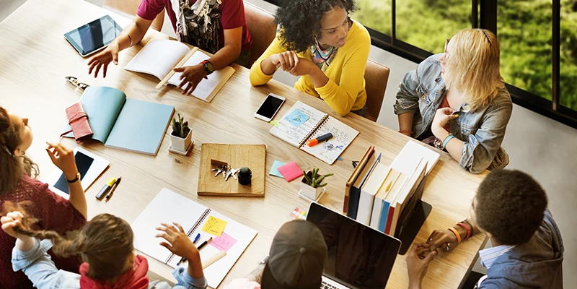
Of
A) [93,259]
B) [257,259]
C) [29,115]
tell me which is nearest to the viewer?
[93,259]

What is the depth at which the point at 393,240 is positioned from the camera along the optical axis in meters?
1.66

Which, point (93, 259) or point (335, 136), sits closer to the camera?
point (93, 259)

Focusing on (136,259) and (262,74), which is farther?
(262,74)

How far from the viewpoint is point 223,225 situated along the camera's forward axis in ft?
6.45

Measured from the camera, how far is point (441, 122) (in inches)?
90.4

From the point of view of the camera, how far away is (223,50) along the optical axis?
2.53m

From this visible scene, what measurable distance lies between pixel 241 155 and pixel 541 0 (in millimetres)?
2443

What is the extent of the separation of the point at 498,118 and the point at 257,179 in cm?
96

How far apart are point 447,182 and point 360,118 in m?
0.46

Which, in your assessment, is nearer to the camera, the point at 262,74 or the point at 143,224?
the point at 143,224

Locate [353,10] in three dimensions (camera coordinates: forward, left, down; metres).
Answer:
(2.43, -0.29, -0.59)

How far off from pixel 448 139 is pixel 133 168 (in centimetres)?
125

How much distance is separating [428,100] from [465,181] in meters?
0.47

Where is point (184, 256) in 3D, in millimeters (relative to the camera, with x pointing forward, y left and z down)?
(1730, 324, 349)

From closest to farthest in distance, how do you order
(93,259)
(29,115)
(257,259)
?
(93,259) → (257,259) → (29,115)

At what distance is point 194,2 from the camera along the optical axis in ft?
8.50

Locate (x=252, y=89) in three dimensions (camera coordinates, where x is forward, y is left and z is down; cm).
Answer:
(244, 16, -24)

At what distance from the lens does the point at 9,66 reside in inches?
96.1

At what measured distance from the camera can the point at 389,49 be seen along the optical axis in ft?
12.6

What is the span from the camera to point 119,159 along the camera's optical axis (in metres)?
2.15

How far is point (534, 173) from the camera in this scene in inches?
128

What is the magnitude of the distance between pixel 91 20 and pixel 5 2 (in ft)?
5.68
